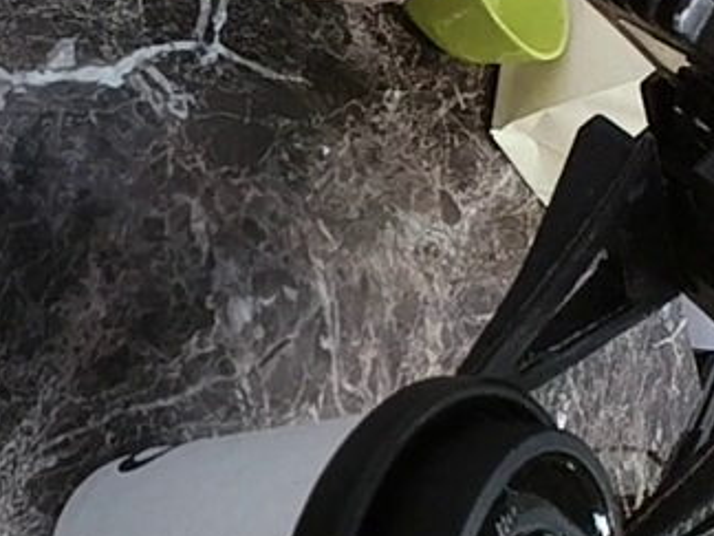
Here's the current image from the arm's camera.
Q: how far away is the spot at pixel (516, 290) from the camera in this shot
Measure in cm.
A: 18.4
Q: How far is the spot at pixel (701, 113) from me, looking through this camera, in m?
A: 0.163
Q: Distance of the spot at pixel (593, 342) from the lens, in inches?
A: 8.1
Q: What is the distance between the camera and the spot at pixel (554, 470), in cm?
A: 12.9
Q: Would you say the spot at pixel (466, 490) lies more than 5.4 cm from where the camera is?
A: yes
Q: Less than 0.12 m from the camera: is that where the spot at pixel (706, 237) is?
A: no
